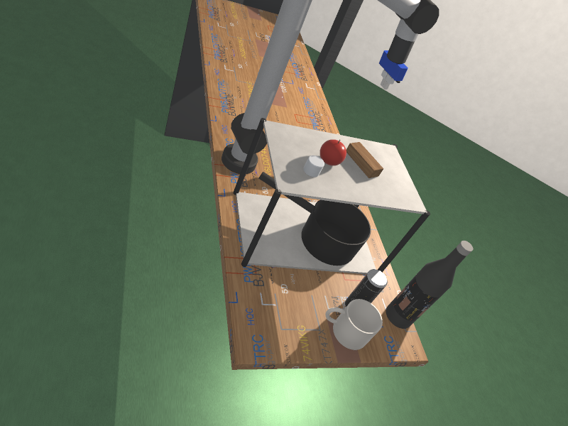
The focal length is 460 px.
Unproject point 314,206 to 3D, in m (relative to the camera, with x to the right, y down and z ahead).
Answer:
(0.083, -0.016, 1.245)

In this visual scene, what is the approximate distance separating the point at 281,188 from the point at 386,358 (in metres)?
0.492

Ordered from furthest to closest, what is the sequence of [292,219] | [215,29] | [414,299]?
[215,29] → [292,219] → [414,299]

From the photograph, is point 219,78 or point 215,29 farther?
point 215,29

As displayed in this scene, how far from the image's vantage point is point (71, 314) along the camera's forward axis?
1823 mm

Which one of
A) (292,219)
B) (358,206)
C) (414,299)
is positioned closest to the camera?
(414,299)

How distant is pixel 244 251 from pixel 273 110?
0.701 meters

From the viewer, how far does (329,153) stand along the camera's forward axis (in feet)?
3.520

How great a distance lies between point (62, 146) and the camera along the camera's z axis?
2405 millimetres

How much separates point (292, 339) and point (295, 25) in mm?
734

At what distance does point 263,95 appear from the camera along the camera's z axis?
4.002ft

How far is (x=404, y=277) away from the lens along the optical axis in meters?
2.619

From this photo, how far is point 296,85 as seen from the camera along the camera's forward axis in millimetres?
1877

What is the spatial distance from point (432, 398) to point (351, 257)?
1.255 m

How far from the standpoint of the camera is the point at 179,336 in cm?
191.7

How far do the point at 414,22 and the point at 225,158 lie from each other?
0.638 m

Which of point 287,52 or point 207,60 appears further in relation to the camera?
point 207,60

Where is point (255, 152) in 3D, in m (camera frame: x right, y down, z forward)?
(-0.082, -0.177, 1.349)

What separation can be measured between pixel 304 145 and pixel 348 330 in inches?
17.77

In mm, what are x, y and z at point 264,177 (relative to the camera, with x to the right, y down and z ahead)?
(-51, -93, 1217)

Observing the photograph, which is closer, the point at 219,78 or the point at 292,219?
the point at 292,219

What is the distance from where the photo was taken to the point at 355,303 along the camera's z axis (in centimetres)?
111.4

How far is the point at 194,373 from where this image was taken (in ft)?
6.010
